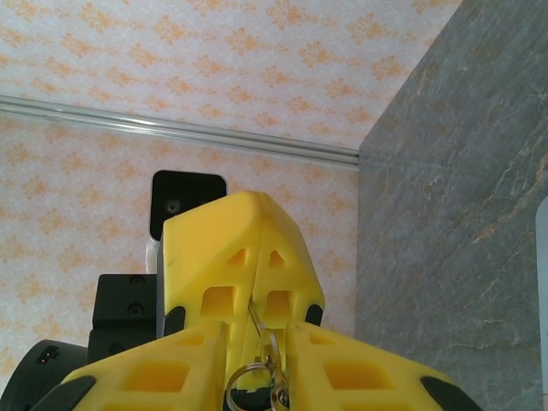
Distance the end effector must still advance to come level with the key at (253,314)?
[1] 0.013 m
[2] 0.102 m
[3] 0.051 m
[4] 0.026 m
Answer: [1] 0.013 m
